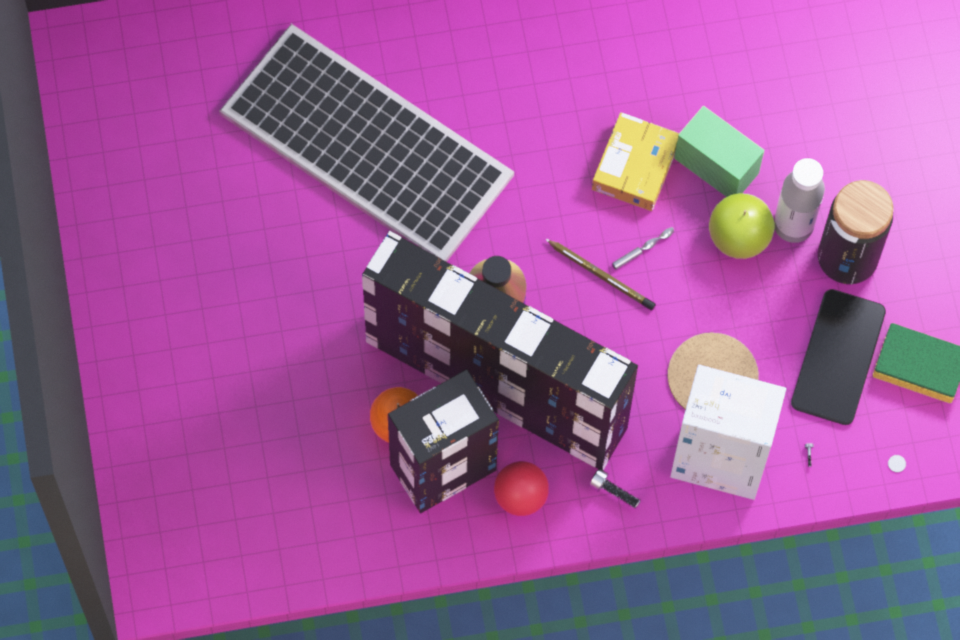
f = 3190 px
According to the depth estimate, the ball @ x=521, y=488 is 327 cm from the camera.
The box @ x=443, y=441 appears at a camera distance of 317 cm.
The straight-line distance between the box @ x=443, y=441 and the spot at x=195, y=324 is 36 cm.
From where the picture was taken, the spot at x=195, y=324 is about 339 cm away.
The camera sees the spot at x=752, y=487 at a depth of 329 cm.
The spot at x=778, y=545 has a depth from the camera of 429 cm.
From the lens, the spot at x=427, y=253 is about 321 cm away.
